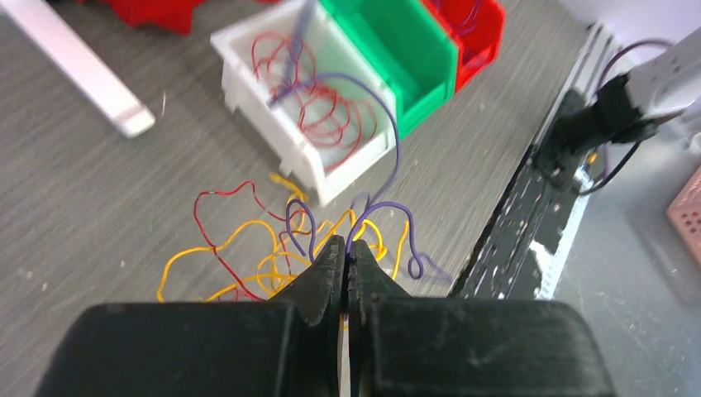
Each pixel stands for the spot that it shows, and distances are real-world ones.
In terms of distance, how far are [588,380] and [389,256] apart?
38.6cm

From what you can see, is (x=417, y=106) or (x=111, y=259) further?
(x=417, y=106)

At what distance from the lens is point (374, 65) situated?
14.93 inches

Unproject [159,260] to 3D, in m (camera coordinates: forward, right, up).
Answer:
(0.323, -0.174, -0.054)

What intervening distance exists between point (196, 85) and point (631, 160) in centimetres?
72.1

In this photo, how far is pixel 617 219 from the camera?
580 millimetres

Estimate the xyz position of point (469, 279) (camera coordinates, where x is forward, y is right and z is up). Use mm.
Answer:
(446, 150, -99)

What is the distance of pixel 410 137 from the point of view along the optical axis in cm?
46.4

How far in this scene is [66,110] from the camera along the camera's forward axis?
0.323 metres

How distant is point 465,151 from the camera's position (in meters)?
0.495

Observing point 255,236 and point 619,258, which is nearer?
point 255,236

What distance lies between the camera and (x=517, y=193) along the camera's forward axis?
51.3 cm

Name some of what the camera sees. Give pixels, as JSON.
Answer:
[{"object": "red cable", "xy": [197, 219]}, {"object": "yellow cables", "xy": [274, 255]}, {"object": "purple cable", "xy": [397, 149]}]

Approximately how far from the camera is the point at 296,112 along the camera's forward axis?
0.407m

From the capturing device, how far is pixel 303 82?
415 millimetres

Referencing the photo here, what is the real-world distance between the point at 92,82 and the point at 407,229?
0.351 metres

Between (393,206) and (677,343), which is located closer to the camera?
(393,206)

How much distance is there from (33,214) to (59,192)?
26 mm
